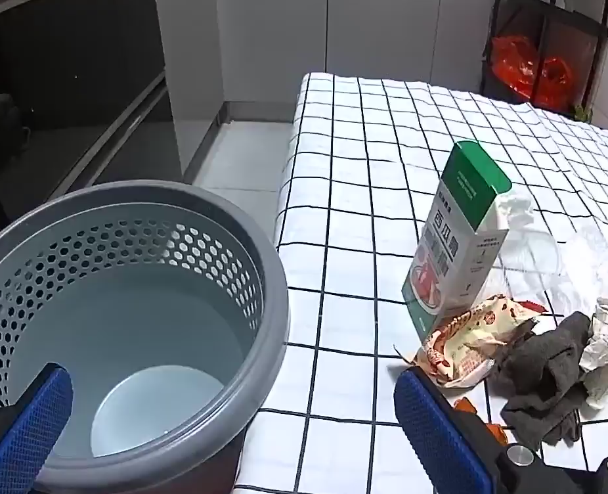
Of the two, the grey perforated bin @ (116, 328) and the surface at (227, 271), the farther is the grey perforated bin @ (116, 328).
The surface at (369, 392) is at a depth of 0.232 m.
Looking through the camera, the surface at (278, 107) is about 1.356 m away.
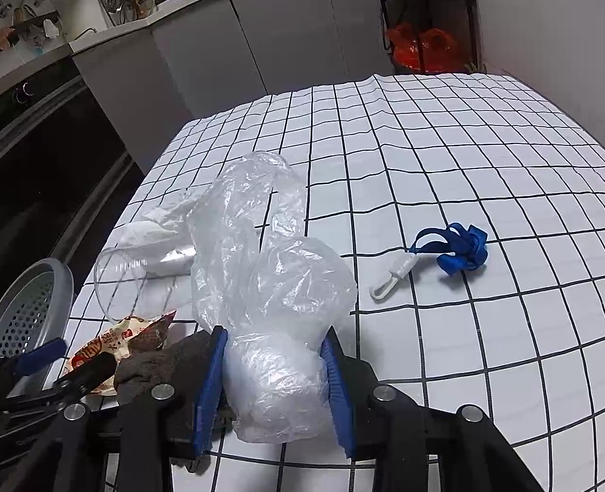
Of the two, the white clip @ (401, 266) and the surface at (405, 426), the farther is the white clip @ (401, 266).
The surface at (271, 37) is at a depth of 0.938 m.
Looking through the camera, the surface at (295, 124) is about 0.402 m away.
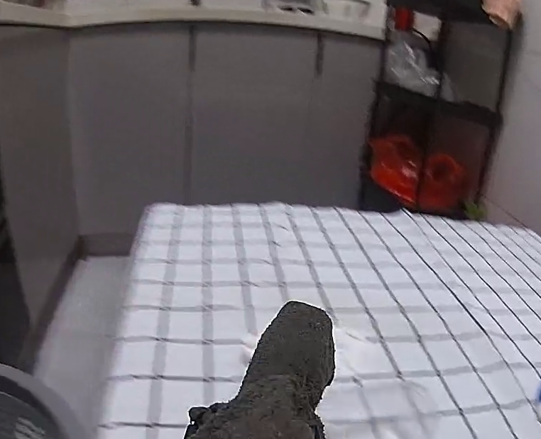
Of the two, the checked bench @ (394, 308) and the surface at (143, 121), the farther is the surface at (143, 121).
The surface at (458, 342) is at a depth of 0.382 m.
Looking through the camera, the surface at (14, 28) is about 0.717 m away.
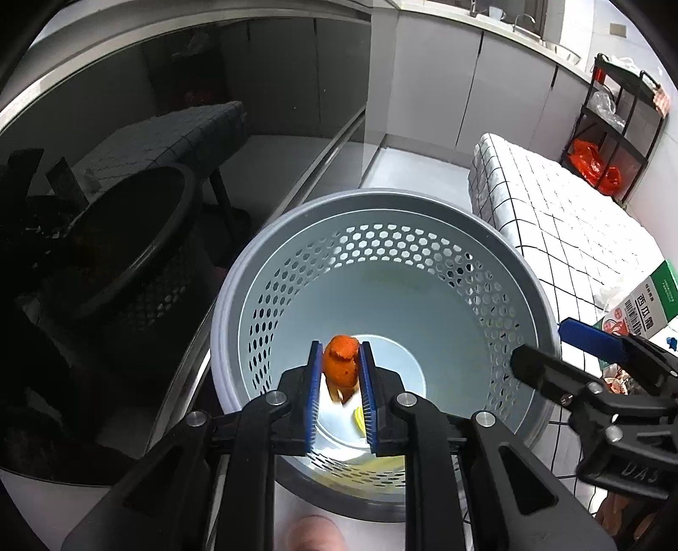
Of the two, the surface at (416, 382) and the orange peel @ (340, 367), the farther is the surface at (416, 382).
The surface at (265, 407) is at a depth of 0.073 m.
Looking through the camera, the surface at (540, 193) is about 0.308 m away.
